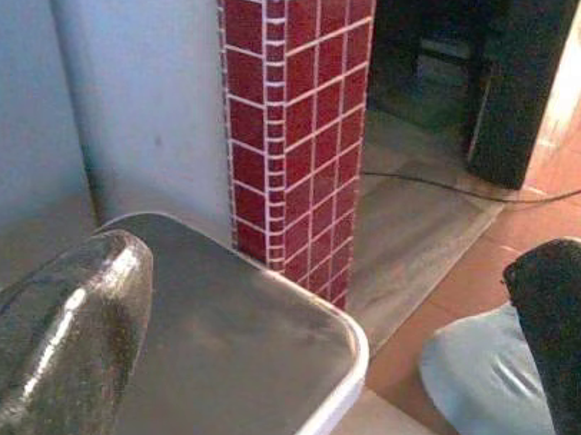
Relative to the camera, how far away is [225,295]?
0.64 metres

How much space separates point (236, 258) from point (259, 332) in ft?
0.40

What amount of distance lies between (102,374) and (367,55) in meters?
0.63

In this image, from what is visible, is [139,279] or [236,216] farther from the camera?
[236,216]

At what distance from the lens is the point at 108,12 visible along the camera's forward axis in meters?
0.70

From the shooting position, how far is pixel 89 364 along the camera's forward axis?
7.3 cm

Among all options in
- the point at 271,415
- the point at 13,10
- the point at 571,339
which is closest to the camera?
the point at 571,339

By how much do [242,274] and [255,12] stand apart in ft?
0.96

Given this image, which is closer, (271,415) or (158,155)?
(271,415)

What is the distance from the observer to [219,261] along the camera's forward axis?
688mm

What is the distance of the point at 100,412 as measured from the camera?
0.251 feet

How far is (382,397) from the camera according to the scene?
102.2 centimetres

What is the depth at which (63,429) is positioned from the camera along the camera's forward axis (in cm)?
6.6

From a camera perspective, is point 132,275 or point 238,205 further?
point 238,205

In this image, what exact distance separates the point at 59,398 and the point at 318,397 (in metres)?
0.50

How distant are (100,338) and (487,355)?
104.0 cm

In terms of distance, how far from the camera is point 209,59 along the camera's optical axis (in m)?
0.62

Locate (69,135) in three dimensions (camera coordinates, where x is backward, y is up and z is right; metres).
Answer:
(-0.846, 0.120, -0.325)

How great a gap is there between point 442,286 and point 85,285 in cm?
124.1

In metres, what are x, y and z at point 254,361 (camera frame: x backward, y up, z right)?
(-0.572, -0.144, -0.036)

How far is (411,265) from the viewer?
1.31 metres

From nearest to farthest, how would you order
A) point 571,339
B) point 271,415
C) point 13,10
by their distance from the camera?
point 571,339 → point 271,415 → point 13,10

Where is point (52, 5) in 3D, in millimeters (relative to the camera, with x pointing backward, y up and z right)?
(-758, 279, -313)
